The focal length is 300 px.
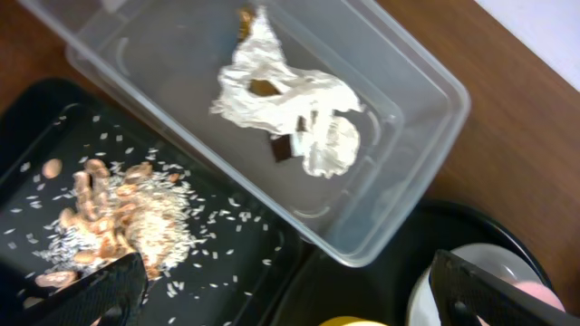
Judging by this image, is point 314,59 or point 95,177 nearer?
point 95,177

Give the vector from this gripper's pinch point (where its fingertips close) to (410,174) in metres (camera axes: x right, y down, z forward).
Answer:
(0.101, -0.025, 0.149)

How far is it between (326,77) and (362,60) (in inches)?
2.68

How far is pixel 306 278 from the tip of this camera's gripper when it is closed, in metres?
0.223

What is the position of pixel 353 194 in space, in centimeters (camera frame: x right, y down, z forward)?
(7.0, 3.4, 32.6)

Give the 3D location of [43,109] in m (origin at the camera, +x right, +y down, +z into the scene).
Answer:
(-0.225, -0.050, 0.266)

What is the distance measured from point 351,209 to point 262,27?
20.7cm

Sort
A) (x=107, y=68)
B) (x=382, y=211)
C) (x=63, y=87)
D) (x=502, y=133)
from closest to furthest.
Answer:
1. (x=107, y=68)
2. (x=382, y=211)
3. (x=63, y=87)
4. (x=502, y=133)

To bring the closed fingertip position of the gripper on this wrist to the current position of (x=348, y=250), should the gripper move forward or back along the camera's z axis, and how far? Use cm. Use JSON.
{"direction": "forward", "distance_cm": 13.1}

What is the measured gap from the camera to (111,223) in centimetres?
26.6

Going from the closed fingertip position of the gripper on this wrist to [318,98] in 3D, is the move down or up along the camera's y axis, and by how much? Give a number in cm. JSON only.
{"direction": "up", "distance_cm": 9.4}

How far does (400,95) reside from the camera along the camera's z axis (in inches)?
12.49

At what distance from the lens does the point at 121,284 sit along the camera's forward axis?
0.267 feet

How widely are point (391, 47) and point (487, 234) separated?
257 millimetres

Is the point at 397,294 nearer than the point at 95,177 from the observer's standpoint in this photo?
No

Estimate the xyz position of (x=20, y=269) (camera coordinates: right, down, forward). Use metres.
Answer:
(-0.233, 0.091, 0.251)

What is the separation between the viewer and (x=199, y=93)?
306 mm

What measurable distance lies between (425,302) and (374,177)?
0.148m

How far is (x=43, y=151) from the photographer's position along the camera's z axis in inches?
10.54

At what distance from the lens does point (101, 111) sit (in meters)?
0.283

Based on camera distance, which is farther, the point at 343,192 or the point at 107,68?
the point at 343,192

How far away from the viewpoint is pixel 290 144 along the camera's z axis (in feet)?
0.918

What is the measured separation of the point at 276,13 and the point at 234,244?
0.260 metres

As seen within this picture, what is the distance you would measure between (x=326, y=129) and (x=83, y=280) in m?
0.248

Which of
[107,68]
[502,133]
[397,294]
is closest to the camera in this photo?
[107,68]

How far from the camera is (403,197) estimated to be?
0.230 m

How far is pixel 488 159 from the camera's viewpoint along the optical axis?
380mm
